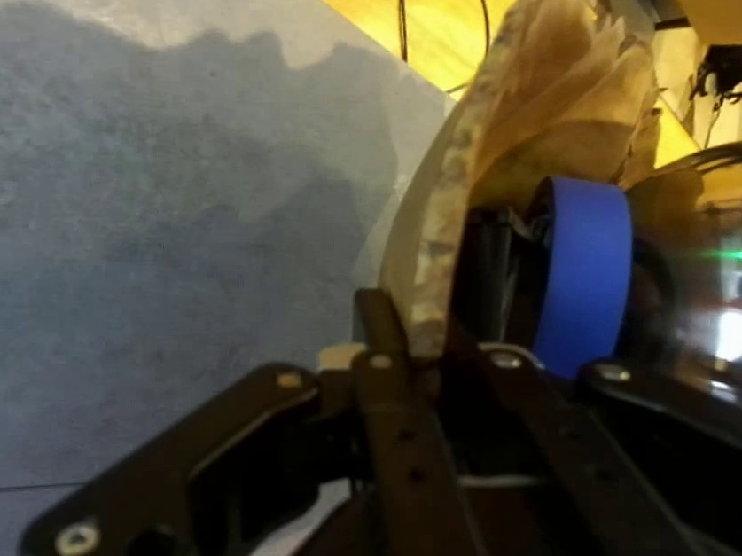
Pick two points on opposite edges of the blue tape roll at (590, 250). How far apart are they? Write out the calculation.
Actual span ≈ 2.2 cm
Edge pixels: (547, 276), (628, 284)
Span in the image = √((628 - 547)² + (284 - 276)²) = 81 px
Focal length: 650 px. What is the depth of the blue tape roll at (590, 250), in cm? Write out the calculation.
Depth = focal length · actual span / span in the image = 650 · 2.2 / 81 = 17.7 cm
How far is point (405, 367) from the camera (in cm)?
12.6
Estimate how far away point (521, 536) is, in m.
0.086
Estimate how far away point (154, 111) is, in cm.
24.7
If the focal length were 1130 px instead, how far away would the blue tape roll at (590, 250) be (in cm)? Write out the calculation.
Depth = focal length · actual span / span in the image = 1130 · 2.2 / 81 = 30.7 cm
